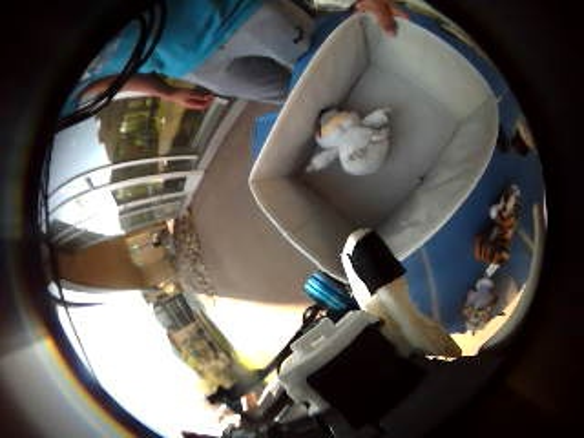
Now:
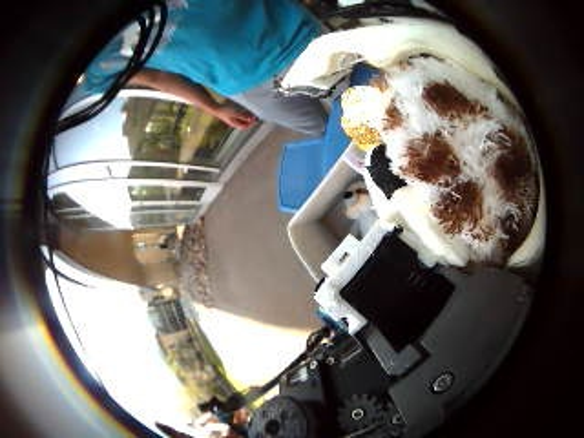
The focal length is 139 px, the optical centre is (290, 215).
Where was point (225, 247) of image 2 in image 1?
[216, 233]
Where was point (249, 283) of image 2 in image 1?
[244, 266]
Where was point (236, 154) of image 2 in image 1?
[212, 137]
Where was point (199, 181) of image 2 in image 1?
[180, 171]
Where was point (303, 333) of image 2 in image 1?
[301, 307]
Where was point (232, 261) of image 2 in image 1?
[225, 247]
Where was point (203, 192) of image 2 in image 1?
[185, 182]
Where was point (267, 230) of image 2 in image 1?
[253, 211]
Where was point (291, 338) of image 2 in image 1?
[290, 314]
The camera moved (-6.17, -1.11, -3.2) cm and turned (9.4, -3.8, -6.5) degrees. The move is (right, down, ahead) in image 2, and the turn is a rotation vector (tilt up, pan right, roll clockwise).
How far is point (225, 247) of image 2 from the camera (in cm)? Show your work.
Same point in image 1: (216, 233)
Lens distortion: too large to triangulate
Depth ≈ 273.5 cm
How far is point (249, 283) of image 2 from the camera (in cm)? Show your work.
Same point in image 1: (244, 266)
Lens distortion: too large to triangulate
Depth ≈ 220.3 cm
